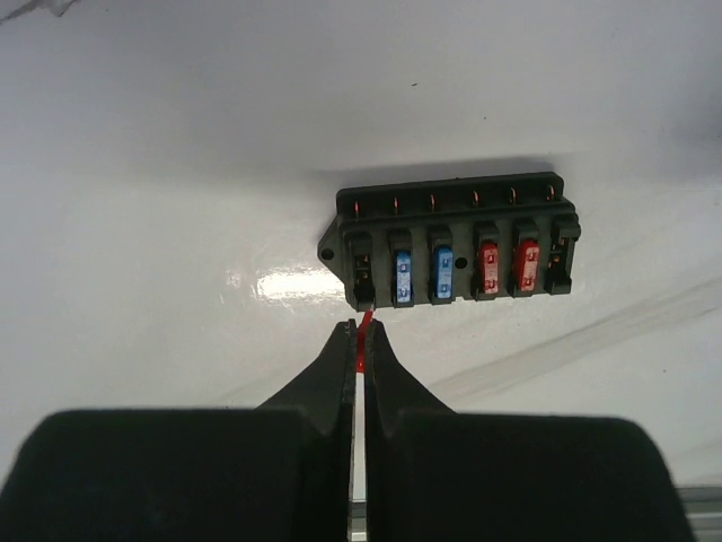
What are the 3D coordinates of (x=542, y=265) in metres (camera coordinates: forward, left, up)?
(0.178, -0.073, 0.003)

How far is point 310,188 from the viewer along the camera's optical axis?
0.191 meters

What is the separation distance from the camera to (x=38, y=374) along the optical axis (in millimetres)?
234

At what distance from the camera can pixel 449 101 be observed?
0.176 metres

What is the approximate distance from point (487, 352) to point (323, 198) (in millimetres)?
120

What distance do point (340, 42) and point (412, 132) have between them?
44 mm

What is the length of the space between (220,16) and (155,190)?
0.247ft

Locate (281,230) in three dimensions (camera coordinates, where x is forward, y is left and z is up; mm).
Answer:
(200, 36, 19)

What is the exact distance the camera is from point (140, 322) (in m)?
0.220

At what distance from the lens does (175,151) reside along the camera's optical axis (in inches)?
7.20

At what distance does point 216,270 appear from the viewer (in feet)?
0.683

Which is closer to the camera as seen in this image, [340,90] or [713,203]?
[340,90]

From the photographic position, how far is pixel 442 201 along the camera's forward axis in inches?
7.10

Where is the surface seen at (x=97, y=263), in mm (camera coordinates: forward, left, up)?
(205, 123, 4)

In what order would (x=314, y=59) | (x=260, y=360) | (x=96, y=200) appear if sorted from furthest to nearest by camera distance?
(x=260, y=360)
(x=96, y=200)
(x=314, y=59)

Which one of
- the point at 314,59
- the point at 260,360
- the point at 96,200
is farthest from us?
the point at 260,360

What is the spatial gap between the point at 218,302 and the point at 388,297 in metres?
0.088

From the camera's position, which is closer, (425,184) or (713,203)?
(425,184)

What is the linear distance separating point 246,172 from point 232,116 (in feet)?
0.074

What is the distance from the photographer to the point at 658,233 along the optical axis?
0.673 ft

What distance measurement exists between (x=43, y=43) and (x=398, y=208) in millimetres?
148

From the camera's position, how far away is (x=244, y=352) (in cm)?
23.0
